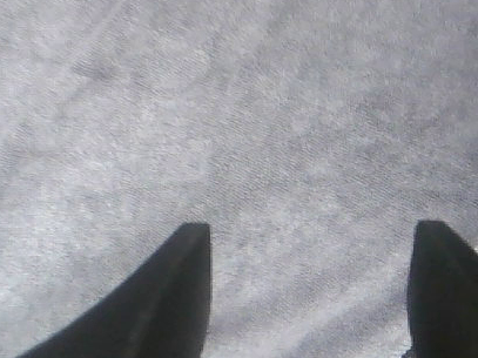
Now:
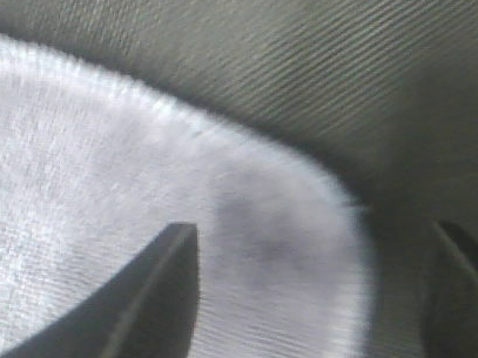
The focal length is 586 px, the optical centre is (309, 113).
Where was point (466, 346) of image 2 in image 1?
on the gripper
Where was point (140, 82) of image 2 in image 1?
out of view
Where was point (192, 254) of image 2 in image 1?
on the gripper
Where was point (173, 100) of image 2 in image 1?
out of view
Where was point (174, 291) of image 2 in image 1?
on the gripper
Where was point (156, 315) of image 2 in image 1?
on the gripper
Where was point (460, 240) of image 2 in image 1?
on the gripper
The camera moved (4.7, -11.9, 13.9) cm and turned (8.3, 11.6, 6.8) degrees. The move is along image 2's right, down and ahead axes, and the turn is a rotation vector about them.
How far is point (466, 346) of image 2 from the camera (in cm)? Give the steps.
Same point in image 1: it moves with the camera, so can't triangulate
Depth by eye ≈ 9.4 cm
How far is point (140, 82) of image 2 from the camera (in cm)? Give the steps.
Same point in image 1: out of view, so can't triangulate
Depth by eye ≈ 14.0 cm
